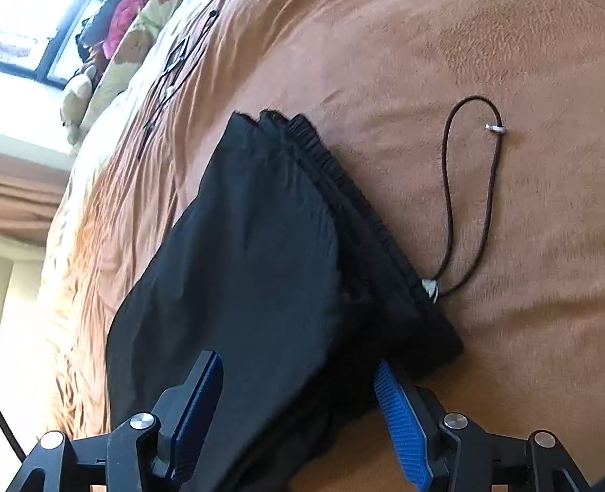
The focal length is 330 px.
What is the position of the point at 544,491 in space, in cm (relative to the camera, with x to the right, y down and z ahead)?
(5.2, 4.9, 4.2)

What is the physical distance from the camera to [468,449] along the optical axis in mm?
60

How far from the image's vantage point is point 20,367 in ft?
3.195

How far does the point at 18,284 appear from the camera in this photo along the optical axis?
125.6 cm

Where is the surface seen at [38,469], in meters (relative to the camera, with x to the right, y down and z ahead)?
(-0.059, 0.048, 0.044)

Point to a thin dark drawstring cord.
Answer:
(492, 192)

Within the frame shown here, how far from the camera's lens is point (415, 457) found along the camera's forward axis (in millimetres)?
69

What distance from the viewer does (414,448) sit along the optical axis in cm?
7.1

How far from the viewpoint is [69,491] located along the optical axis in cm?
4.5

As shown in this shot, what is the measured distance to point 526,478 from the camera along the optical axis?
0.052m

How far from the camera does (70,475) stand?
0.160 ft
